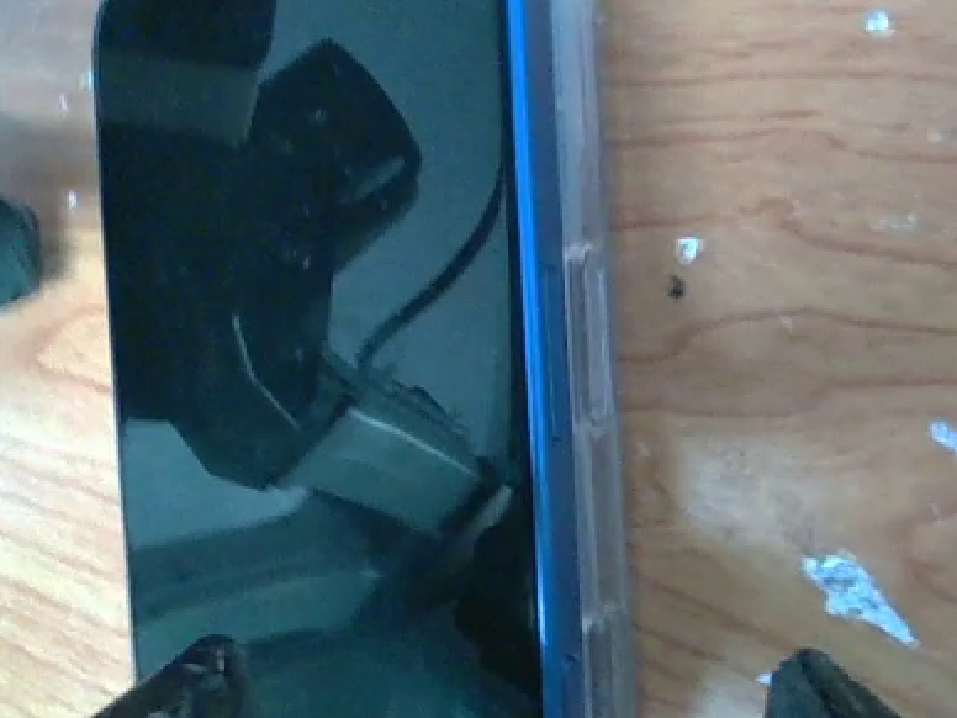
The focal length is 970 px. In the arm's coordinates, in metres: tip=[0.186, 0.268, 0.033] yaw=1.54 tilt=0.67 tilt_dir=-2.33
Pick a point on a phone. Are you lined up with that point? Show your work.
Phone: at (346, 80)
Where the gripper would land if lowered straight down: (546, 662)
Gap right in the picture ≈ -0.025 m
Gap up in the picture ≈ 0.062 m
Picture right, in the arm's axes = (cos(yaw), sin(yaw)) = (cos(1.54), sin(1.54)) = (0.031, 1.000)
Picture up, in the arm's axes = (-sin(yaw), cos(yaw)) = (-1.000, 0.031)
Move = gap right × picture right + gap up × picture up = -0.025 × (0.031, 1.000) + 0.062 × (-1.000, 0.031) = (-0.063, -0.023) m
Target = tip + move = (0.186, 0.268) + (-0.063, -0.023) = (0.123, 0.245) m
Distance to move = √((-0.063)² + (-0.023)²) = 0.067 m
Lined up (within 0.02 m)? 0.067 ≥ 0.02, so no
